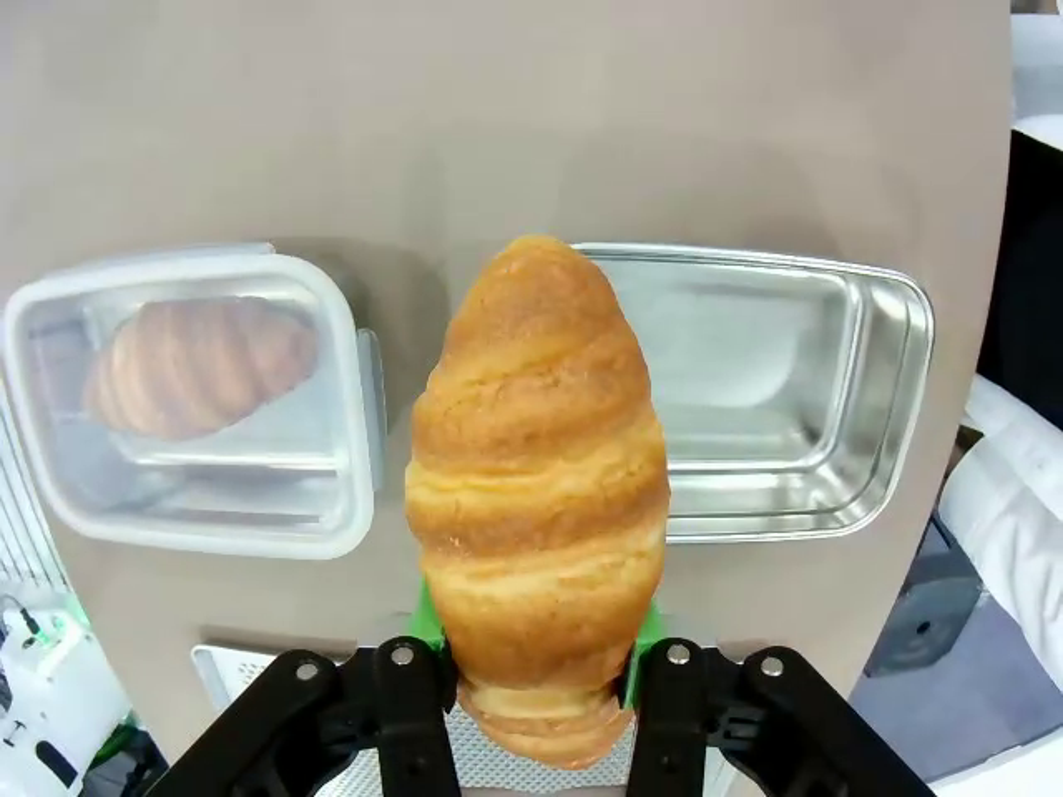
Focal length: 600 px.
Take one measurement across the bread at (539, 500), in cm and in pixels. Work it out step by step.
Actual size: about 5.0 cm
Endpoints: (406, 487), (667, 514)
Size in the image = sqrt((667 - 406)^2 + (514 - 487)^2) = 262 px
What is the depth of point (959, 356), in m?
0.280
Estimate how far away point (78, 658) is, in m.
0.495
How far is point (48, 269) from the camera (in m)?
0.255
